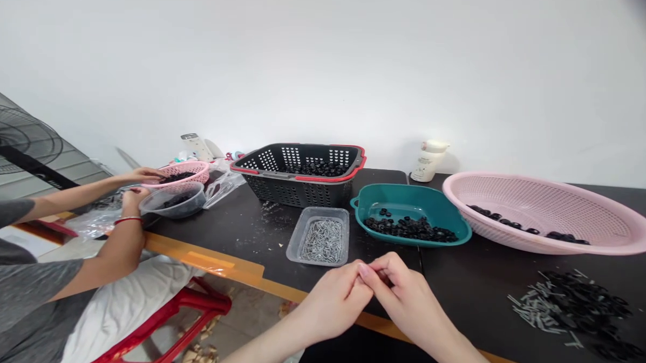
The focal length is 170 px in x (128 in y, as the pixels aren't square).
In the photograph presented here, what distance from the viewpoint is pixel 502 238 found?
0.361 metres

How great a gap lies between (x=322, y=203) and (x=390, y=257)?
0.272 metres

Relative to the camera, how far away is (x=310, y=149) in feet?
1.940

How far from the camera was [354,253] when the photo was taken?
1.303 ft

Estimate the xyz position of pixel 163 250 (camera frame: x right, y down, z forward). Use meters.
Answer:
(-0.407, 0.232, 0.427)

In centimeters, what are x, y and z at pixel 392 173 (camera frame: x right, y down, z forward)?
(27.6, -4.3, 69.5)

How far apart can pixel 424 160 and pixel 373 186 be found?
8.78 inches

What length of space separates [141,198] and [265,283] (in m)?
0.534

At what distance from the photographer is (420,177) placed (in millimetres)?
610

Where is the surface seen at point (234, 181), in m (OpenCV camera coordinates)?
(-0.342, -0.001, 0.645)

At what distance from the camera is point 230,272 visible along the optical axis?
36.1 centimetres

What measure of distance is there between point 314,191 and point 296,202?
10.1 centimetres

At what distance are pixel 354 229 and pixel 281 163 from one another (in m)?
0.423

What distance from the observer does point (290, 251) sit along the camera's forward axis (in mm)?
336

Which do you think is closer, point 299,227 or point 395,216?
point 299,227

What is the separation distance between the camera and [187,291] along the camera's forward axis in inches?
33.15

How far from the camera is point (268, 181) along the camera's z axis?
0.473 meters

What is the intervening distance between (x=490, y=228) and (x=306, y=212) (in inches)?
15.01

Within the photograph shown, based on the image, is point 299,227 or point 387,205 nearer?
point 299,227

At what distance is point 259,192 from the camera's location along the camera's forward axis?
537 millimetres
